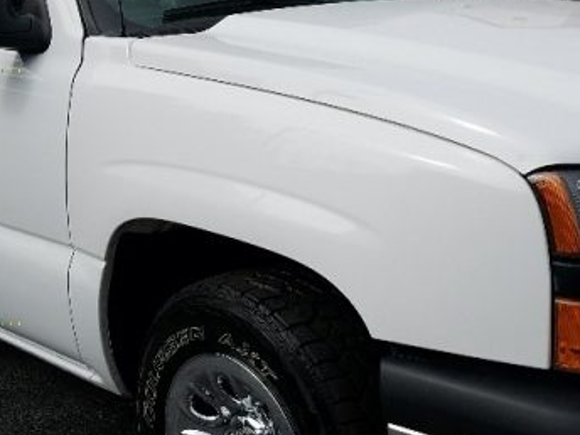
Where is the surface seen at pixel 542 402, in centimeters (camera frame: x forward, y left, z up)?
(198, -43, -32)

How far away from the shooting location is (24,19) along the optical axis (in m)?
2.99

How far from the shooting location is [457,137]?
6.90 feet

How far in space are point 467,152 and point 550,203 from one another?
0.18 metres

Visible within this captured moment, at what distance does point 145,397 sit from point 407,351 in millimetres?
885

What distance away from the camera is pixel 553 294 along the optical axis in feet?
6.54

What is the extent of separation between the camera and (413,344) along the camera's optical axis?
213 centimetres

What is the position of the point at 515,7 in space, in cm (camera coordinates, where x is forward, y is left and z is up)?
(322, -63, 58)

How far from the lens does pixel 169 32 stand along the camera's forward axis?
2928mm

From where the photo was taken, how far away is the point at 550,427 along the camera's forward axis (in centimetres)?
194

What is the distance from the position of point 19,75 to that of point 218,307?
1002mm

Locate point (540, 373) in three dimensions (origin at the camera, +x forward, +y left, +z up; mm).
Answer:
(2029, -442, -275)

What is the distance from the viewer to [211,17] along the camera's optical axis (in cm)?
301

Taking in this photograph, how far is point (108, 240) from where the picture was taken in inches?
112

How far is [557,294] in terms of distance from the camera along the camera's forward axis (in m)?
1.99

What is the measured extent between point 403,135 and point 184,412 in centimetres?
97

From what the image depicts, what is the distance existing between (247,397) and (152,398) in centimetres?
33
